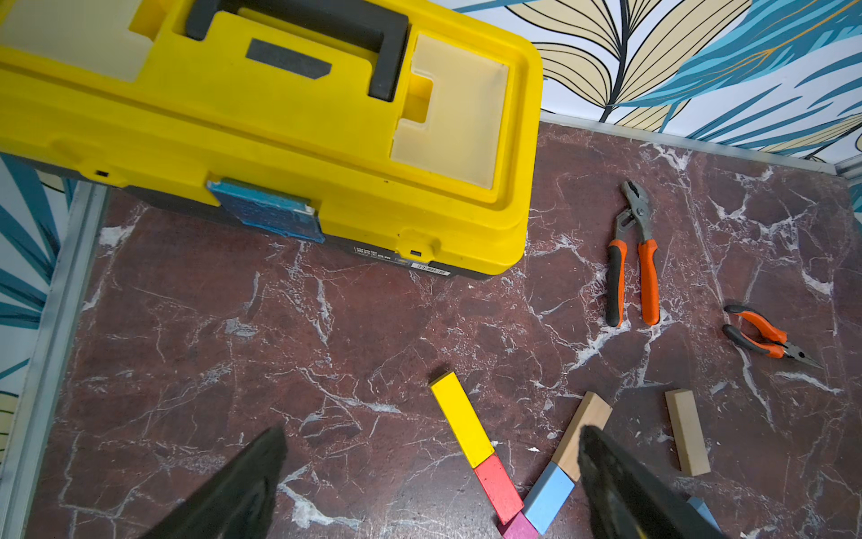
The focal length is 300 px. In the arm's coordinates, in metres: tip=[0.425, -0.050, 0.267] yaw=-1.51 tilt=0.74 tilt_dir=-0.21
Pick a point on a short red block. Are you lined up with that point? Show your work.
Short red block: pixel (492, 474)
Spot straight below the gripper: (377, 374)
Gap right in the picture ≈ 0.123 m
Gap up in the picture ≈ -0.097 m
Picture right, in the arm's axes = (cos(yaw), sin(yaw)) = (cos(-1.51), sin(-1.51)) = (0.061, -0.998)
Picture up, in the arm's axes = (-sin(yaw), cos(yaw)) = (0.998, 0.061)
Move = gap right * picture right + gap up * picture up = 0.123 * (0.061, -0.998) + (-0.097) * (0.998, 0.061) = (-0.089, -0.129) m
Goal = tip + move = (0.425, -0.050) + (-0.089, -0.129) = (0.336, -0.179) m
Length of the move = sqrt((-0.089)^2 + (-0.129)^2) = 0.157 m
Lined up (within 0.02 m)? 0.157 >= 0.02, so no
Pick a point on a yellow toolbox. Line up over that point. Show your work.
Yellow toolbox: pixel (342, 122)
Spot straight below the gripper: (377, 374)
Gap right in the picture ≈ -0.038 m
Gap up in the picture ≈ 0.153 m
Picture right, in the arm's axes = (cos(yaw), sin(yaw)) = (cos(-1.51), sin(-1.51)) = (0.061, -0.998)
Picture up, in the arm's axes = (-sin(yaw), cos(yaw)) = (0.998, 0.061)
Move = gap right * picture right + gap up * picture up = -0.038 * (0.061, -0.998) + 0.153 * (0.998, 0.061) = (0.150, 0.047) m
Goal = tip + move = (0.425, -0.050) + (0.150, 0.047) = (0.575, -0.003) m
Length of the move = sqrt(0.150^2 + 0.047^2) = 0.157 m
Lined up already (within 0.02 m)? 0.157 >= 0.02, so no
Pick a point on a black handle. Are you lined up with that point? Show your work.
Black handle: pixel (360, 23)
Spot straight below the gripper: (377, 374)
Gap right in the picture ≈ -0.030 m
Gap up in the picture ≈ 0.224 m
Picture right, in the arm's axes = (cos(yaw), sin(yaw)) = (cos(-1.51), sin(-1.51)) = (0.061, -0.998)
Picture up, in the arm's axes = (-sin(yaw), cos(yaw)) = (0.998, 0.061)
Move = gap right * picture right + gap up * picture up = -0.030 * (0.061, -0.998) + 0.224 * (0.998, 0.061) = (0.222, 0.044) m
Goal = tip + move = (0.425, -0.050) + (0.222, 0.044) = (0.647, -0.006) m
Length of the move = sqrt(0.222^2 + 0.044^2) = 0.226 m
Lined up (within 0.02 m)? 0.226 >= 0.02, so no
